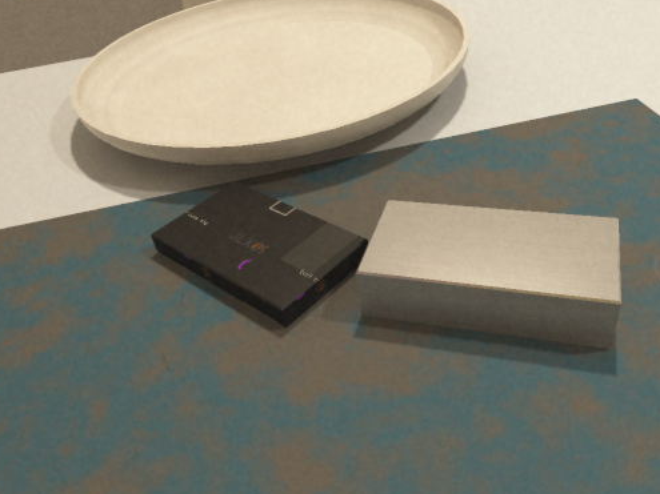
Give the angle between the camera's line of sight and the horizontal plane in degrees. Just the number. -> 38
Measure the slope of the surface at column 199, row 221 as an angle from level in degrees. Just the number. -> 0
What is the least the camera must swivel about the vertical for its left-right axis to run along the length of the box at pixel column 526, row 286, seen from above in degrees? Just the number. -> 18
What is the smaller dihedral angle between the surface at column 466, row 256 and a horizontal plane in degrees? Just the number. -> 0
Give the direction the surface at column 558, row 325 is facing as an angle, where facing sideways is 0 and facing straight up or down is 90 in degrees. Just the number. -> 0
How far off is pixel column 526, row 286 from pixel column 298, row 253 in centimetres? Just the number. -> 10
